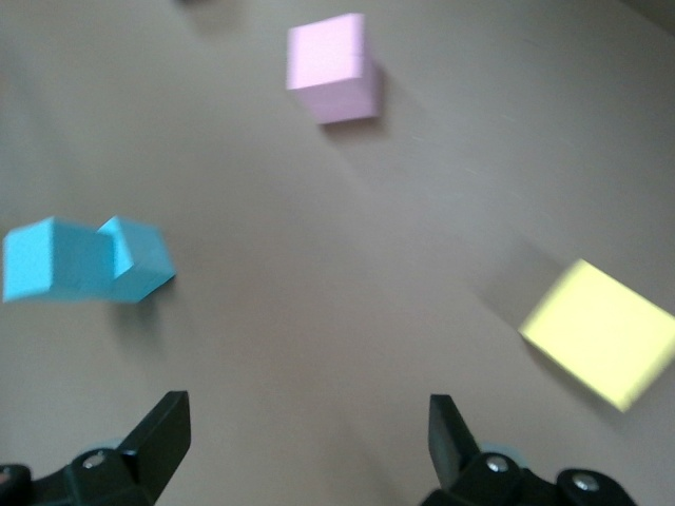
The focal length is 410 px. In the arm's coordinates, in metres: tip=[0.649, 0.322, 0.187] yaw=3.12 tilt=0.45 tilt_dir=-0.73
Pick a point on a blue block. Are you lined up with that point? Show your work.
Blue block: at (143, 266)
Spot straight below the gripper: (404, 362)
Gap right in the picture ≈ -0.248 m
Gap up in the picture ≈ 0.092 m
Picture right, in the arm's axes = (cos(yaw), sin(yaw)) = (cos(3.12), sin(3.12)) = (-1.000, 0.022)
Picture up, in the arm's axes = (-sin(yaw), cos(yaw)) = (-0.022, -1.000)
Move = gap right × picture right + gap up × picture up = -0.248 × (-1.000, 0.022) + 0.092 × (-0.022, -1.000) = (0.246, -0.097) m
New position = tip + move = (0.649, 0.322) + (0.246, -0.097) = (0.895, 0.225) m
Length of the move = √(0.246² + (-0.097)²) = 0.264 m
Lined up (within 0.02 m)? 0.264 ≥ 0.02, so no
